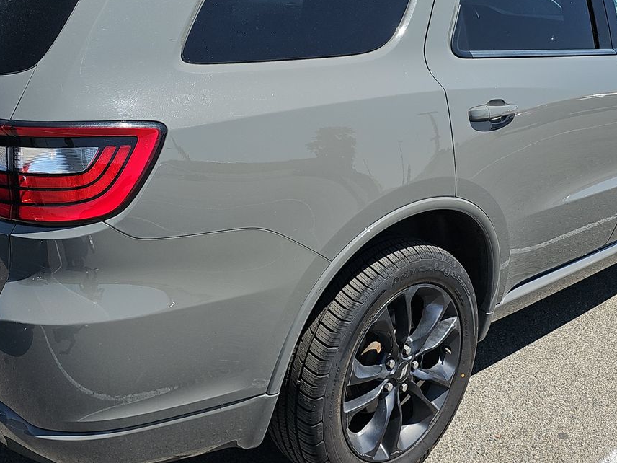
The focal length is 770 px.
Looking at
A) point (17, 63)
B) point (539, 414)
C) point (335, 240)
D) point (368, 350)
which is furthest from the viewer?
point (539, 414)

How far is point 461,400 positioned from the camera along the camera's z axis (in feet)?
9.66

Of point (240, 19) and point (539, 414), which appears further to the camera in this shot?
point (539, 414)

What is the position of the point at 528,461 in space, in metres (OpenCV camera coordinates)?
(0.77, 0.79, 2.76)

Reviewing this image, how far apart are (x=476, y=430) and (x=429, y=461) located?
28 centimetres

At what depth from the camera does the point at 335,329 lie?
2211 millimetres

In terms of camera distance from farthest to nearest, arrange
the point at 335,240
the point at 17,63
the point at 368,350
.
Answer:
1. the point at 368,350
2. the point at 335,240
3. the point at 17,63

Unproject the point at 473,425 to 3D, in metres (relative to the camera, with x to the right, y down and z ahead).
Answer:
(0.62, 0.72, 2.96)

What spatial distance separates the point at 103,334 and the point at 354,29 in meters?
1.12

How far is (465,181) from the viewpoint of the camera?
97.1 inches

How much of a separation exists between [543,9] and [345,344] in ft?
5.32

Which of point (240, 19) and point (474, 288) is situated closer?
point (240, 19)

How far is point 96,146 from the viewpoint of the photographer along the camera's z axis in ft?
5.56

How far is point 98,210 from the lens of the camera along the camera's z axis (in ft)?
5.64

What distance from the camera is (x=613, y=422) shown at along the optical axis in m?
3.00

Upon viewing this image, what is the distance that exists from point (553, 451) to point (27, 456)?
181 cm

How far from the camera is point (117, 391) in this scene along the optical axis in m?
1.85

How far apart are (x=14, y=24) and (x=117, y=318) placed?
75cm

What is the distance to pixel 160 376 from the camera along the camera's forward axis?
1.90 m

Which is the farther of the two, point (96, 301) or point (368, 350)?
point (368, 350)

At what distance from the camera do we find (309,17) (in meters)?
2.13

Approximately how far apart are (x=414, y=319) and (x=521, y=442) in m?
0.68

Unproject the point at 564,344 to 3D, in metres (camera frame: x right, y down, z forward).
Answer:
(1.17, 0.51, 3.59)
